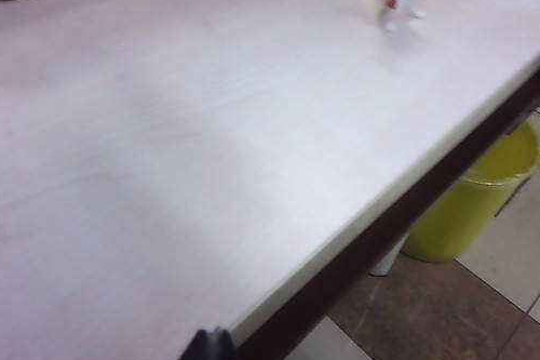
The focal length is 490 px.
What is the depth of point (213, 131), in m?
0.243
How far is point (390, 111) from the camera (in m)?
0.259
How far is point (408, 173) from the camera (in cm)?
23.4
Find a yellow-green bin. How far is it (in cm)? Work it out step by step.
Location: (451, 224)
Edges: (419, 257), (538, 138)
Span in the image = sqrt((538 - 419)^2 + (257 - 138)^2) = 168 px
Physical span: about 32.4 cm
Distance = focal length * physical span / span in the image = 490 * 32.4 / 168 = 94.5 cm
